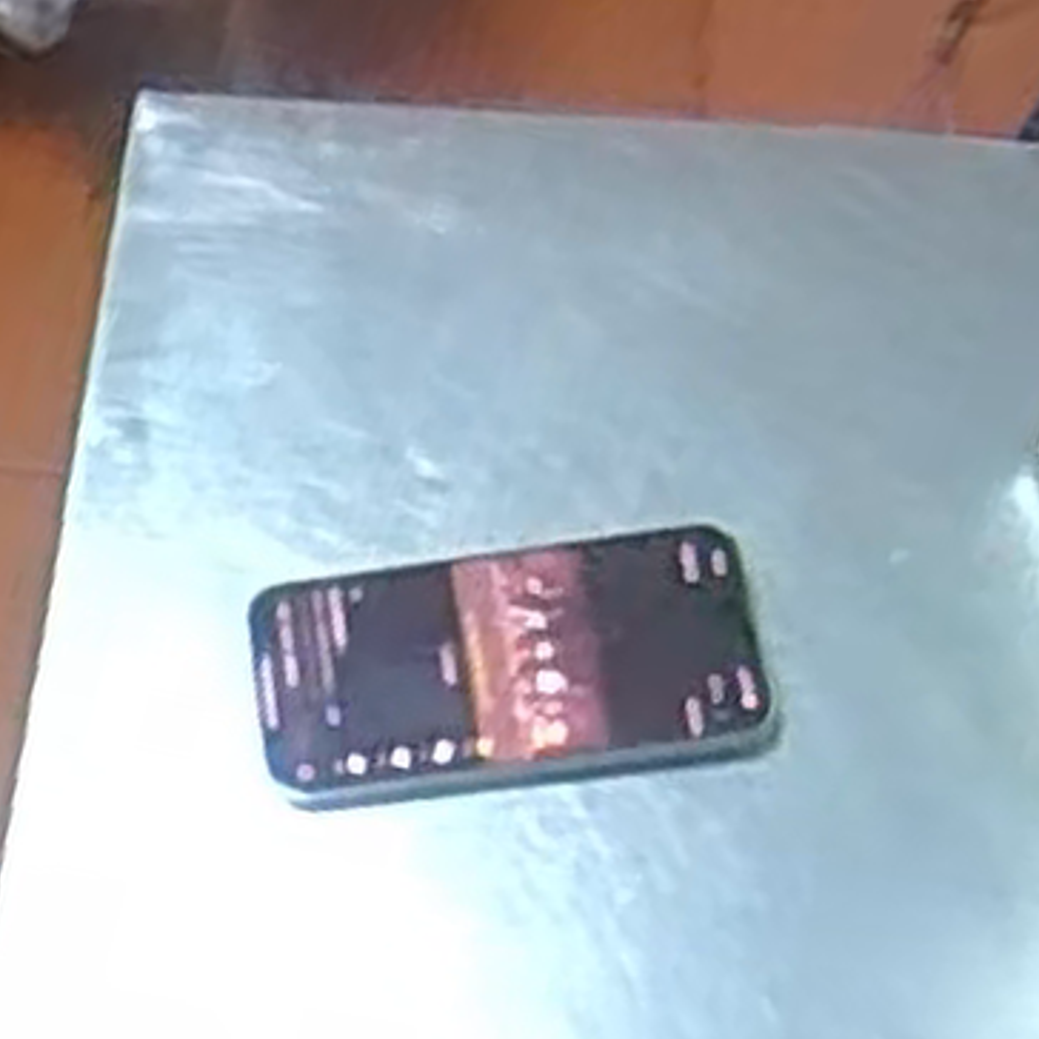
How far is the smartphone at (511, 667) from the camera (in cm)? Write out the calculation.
Edges: (254, 707), (761, 637)
Real size across the view ≈ 14.6 cm
Apparent size = √((761 − 254)² + (707 − 637)²) = 512 px
Focal length ≈ 2220 px
Depth = focal length × real size ÷ apparent size = 2220 × 14.6 ÷ 512 = 63.3 cm
